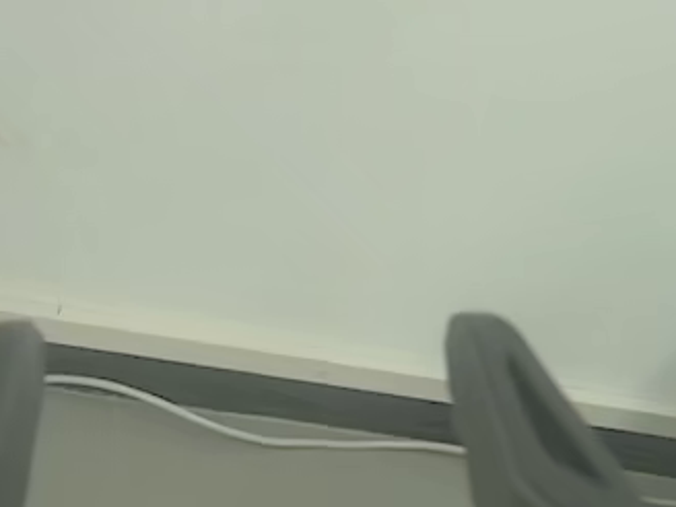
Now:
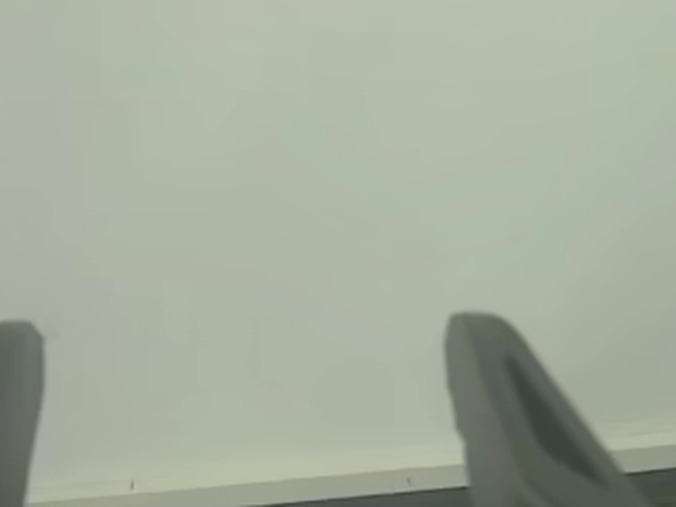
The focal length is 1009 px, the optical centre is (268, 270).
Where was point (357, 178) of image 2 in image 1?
[365, 67]
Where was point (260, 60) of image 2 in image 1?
out of view
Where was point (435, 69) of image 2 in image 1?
out of view
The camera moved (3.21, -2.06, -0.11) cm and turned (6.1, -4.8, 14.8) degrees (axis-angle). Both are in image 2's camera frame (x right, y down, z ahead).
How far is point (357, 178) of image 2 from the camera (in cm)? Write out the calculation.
Same point in image 1: (365, 67)
Lens distortion: small
Corrected for the turn = (365, 67) rotated by (-6.1, 4.8, -14.8) degrees = (407, 146)
Disparity in x = 407 - 357 = 50 px
Pixels from centre = 407 - 268 = 139 px
Depth = (focal length * move right - pixels from centre * move ahead) / disparity = (1009 * 3.21 - 139 * (-0.11)) / 50 = (3238.89 - (-15.29)) / 50 = 3254.18 / 50 = 65.1 cm
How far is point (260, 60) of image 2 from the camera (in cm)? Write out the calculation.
Same point in image 1: out of view, so can't triangulate
Estimated depth ≈ 60.7 cm
